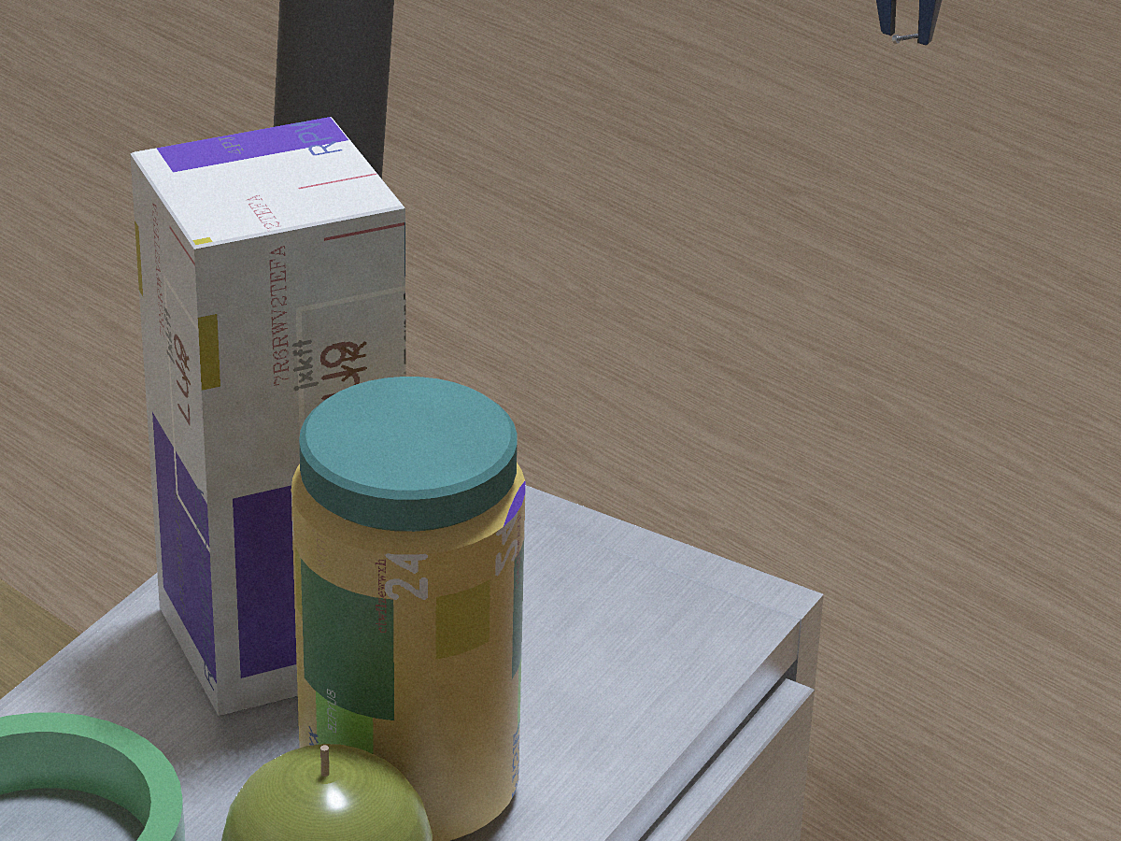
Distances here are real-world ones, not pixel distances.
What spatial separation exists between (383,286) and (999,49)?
3959 millimetres

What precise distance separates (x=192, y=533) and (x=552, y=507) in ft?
0.580

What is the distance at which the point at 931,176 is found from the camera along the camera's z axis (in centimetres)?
437.5

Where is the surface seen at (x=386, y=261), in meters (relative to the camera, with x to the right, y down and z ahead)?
(-0.055, -0.050, 0.906)

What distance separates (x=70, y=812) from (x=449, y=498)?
186mm

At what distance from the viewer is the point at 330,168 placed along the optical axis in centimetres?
91.7

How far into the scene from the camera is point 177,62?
463.3cm

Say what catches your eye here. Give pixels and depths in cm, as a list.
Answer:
- jar [413,590]: 85.9 cm

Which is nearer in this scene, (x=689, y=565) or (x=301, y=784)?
(x=301, y=784)

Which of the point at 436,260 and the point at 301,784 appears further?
the point at 436,260

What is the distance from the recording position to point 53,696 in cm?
98.3

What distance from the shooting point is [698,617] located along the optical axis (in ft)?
3.377

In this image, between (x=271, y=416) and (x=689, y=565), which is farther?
(x=689, y=565)

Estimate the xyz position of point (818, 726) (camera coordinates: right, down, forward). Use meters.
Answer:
(0.295, 0.350, 3.266)

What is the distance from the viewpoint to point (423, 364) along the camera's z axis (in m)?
3.888

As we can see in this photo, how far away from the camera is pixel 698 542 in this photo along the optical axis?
11.680ft

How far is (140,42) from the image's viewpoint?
468.9 cm

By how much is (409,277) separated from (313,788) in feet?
10.636
